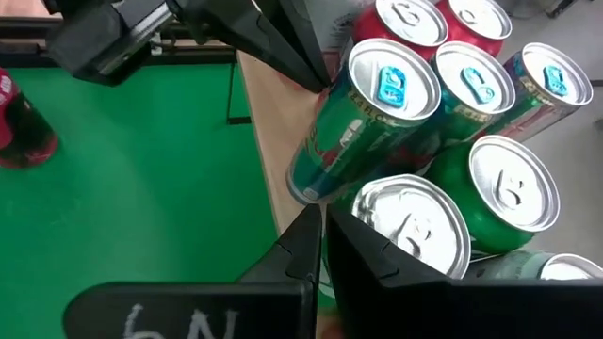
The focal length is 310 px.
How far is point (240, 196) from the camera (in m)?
0.397
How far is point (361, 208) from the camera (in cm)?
12.6
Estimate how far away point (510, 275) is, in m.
0.146
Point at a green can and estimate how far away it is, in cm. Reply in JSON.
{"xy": [491, 174], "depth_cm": 15.6}
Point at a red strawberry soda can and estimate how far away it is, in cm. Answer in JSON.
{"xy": [407, 22], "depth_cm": 19.9}
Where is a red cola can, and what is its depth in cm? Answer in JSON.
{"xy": [28, 137], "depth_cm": 31.3}
